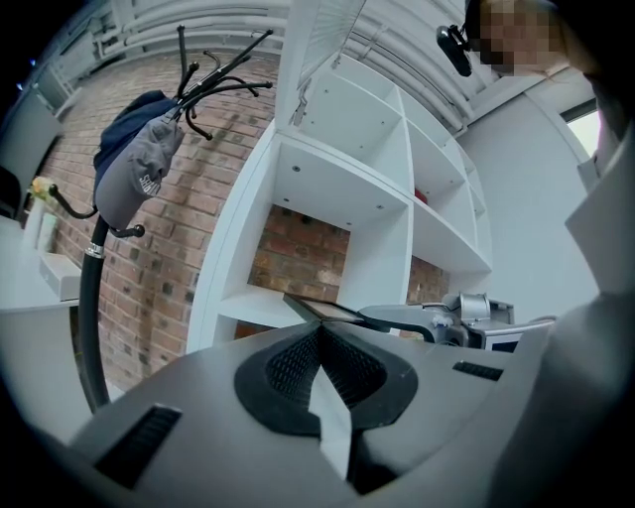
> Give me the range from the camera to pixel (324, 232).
0.559 meters
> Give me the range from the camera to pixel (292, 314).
0.193 meters
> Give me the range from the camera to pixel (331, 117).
0.421 meters
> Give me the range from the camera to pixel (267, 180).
0.219 meters
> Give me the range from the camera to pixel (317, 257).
0.539 meters
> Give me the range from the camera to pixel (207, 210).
0.437 meters
